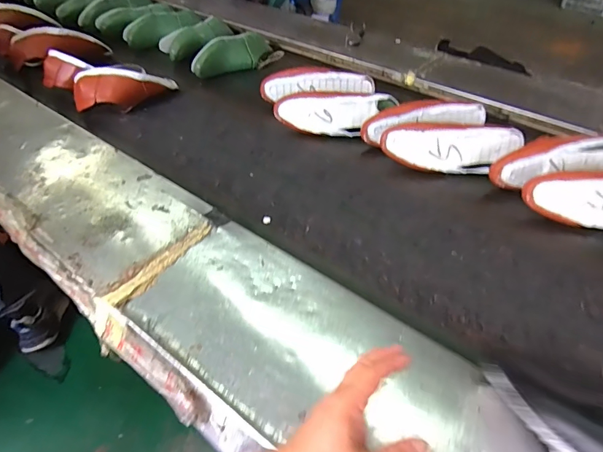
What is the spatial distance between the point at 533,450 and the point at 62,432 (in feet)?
3.62

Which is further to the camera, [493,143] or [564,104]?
[564,104]

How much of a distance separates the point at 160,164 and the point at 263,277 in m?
0.41

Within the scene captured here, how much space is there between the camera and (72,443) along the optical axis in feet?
3.43

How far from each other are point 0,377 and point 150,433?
51.3cm

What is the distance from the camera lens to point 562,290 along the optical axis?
0.63 m

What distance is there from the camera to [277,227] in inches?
28.83

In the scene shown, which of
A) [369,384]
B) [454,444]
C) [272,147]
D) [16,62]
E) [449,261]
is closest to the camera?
[369,384]

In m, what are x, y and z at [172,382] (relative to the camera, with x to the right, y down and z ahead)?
(-0.157, 0.191, 0.504)

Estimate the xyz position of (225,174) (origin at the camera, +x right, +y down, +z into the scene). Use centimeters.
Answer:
(-15.6, -10.5, 84.2)

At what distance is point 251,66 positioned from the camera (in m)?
1.22

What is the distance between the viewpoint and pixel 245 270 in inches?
24.14

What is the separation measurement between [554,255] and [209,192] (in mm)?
616

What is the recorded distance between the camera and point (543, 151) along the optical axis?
764 millimetres

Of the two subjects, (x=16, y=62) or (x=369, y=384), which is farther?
(x=16, y=62)

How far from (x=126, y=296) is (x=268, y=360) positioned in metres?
0.23

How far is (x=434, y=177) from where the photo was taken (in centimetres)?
86.0

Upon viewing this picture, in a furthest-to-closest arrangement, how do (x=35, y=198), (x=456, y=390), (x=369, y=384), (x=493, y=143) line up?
(x=493, y=143) → (x=35, y=198) → (x=456, y=390) → (x=369, y=384)

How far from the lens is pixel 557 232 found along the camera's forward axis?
29.08 inches

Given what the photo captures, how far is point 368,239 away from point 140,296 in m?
0.37

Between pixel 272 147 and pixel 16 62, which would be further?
pixel 16 62

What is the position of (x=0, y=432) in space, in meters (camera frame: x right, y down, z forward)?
(-0.792, 0.543, 1.088)

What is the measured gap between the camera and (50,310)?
1.26 metres
